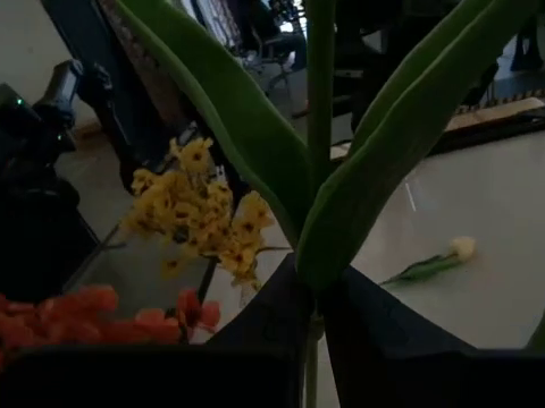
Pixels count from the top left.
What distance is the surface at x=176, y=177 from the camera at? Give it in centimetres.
43.7 centimetres.
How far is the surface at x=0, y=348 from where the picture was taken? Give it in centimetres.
Roughly 19.7 centimetres.
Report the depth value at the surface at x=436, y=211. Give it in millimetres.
Estimated at 672 millimetres.
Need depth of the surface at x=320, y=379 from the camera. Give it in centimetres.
Close to 47.6 centimetres.
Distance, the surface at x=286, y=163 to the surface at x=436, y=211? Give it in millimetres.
Around 649 millimetres, point to point.
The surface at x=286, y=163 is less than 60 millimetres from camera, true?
No
